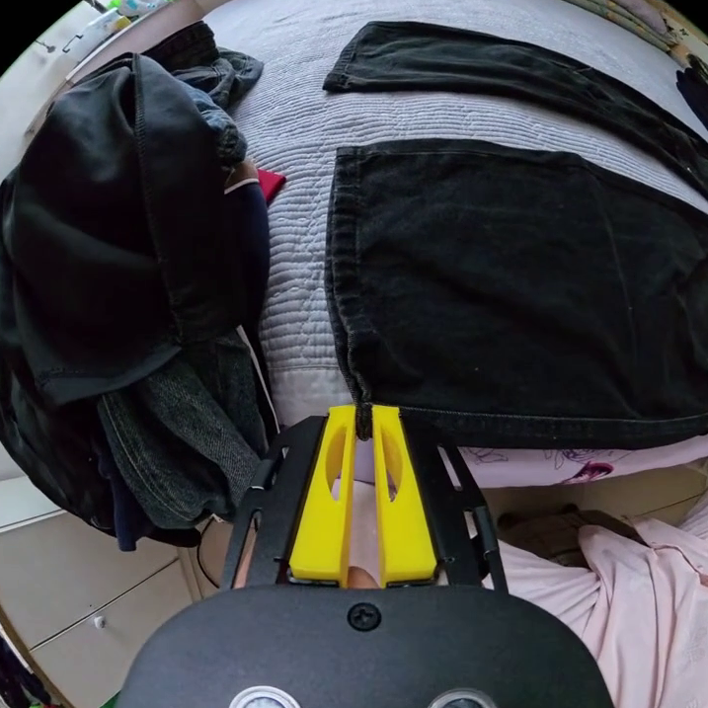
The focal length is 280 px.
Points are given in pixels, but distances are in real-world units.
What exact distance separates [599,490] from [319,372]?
114.6 cm

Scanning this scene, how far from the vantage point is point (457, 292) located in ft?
0.77

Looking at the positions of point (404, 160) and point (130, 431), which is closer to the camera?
point (130, 431)

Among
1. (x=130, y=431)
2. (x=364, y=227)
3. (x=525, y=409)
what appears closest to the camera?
(x=130, y=431)

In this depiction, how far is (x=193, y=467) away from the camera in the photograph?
0.21m

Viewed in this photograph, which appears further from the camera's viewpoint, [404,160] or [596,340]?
[404,160]

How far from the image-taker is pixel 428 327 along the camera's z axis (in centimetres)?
23.8

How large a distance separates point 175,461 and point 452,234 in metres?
0.32

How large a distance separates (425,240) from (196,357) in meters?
0.22

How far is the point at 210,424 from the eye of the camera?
19.3cm

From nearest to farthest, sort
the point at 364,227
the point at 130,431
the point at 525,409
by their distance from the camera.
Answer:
the point at 130,431 < the point at 525,409 < the point at 364,227

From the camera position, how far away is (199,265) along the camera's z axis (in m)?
0.17

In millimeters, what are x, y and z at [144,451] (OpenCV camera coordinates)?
(-171, 71, 179)

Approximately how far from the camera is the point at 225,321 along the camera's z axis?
19.2cm

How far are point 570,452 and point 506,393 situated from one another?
101 mm

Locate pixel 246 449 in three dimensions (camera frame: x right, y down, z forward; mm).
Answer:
(-93, 78, 216)

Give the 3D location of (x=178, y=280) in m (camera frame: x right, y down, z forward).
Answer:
(-0.113, -0.050, 0.159)

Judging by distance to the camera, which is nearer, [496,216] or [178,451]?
[178,451]

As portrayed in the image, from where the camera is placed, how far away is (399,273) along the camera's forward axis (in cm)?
24.7

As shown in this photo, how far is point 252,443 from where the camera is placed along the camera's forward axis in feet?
0.77

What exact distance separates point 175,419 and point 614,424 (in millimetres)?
392

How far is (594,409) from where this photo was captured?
19.6cm

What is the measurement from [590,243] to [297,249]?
30.7cm
